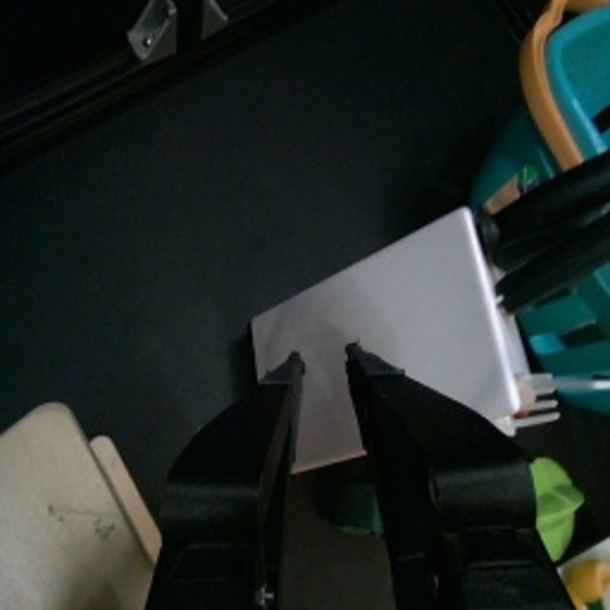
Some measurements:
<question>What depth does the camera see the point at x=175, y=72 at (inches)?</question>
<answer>9.8 in</answer>
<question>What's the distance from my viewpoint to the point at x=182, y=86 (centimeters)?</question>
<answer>25.3 cm</answer>
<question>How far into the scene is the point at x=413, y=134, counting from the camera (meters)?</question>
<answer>0.321 m</answer>
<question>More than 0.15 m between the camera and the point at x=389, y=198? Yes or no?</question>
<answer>Yes</answer>
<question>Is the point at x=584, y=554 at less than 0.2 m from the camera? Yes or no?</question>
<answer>No</answer>
